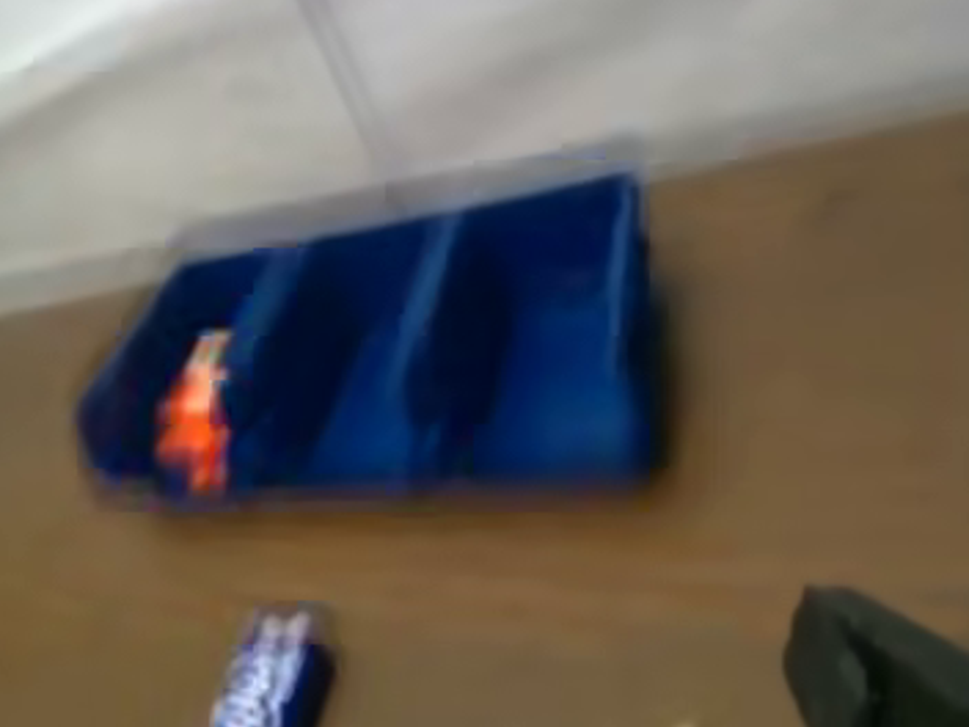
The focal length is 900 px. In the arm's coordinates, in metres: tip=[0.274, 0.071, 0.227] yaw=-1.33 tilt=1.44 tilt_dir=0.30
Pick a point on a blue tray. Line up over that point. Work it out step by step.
Blue tray: pixel (444, 331)
Where the gripper would land: below the image
Error right in the image ≈ -0.047 m
Error up in the image ≈ 0.270 m
Image right, in the arm's axes = (cos(yaw), sin(yaw)) = (cos(-1.33), sin(-1.33)) = (0.238, -0.971)
Image up, in the arm's axes = (-sin(yaw), cos(yaw)) = (0.971, 0.238)
Move = error right × image right + error up × image up = -0.047 × (0.238, -0.971) + 0.270 × (0.971, 0.238) = (0.251, 0.110) m
Target = tip + move = (0.274, 0.071) + (0.251, 0.110) = (0.525, 0.181) m
Length of the move = √(0.251² + 0.110²) = 0.274 m
Lined up already (within 0.02 m)? 0.274 ≥ 0.02, so no
